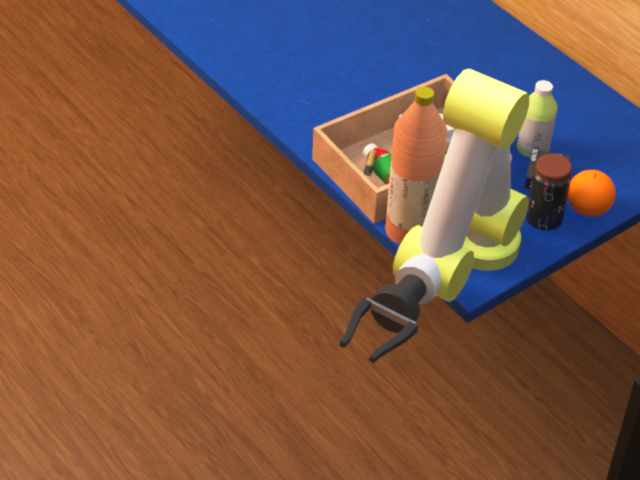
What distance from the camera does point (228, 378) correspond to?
3182 millimetres

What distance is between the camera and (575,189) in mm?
2585

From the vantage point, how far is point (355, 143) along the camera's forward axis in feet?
8.987

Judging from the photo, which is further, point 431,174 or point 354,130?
point 354,130

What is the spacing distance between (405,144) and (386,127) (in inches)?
14.46

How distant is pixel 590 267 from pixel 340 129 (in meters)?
0.854

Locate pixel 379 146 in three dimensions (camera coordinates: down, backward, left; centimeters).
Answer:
(-17.4, -273.5, -11.1)

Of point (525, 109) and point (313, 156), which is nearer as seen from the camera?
point (525, 109)

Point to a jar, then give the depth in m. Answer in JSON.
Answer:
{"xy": [549, 192], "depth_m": 2.522}

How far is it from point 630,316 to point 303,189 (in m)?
0.868

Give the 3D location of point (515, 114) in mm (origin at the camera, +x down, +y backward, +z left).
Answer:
(-190, -2225, -296)

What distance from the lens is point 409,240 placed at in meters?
2.383

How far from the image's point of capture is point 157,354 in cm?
322.4

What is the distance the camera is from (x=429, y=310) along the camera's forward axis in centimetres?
334.0

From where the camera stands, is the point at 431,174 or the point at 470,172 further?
the point at 431,174

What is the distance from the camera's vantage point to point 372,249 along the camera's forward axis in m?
3.471

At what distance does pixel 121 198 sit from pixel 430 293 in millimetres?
1397

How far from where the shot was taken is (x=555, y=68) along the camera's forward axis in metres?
2.920
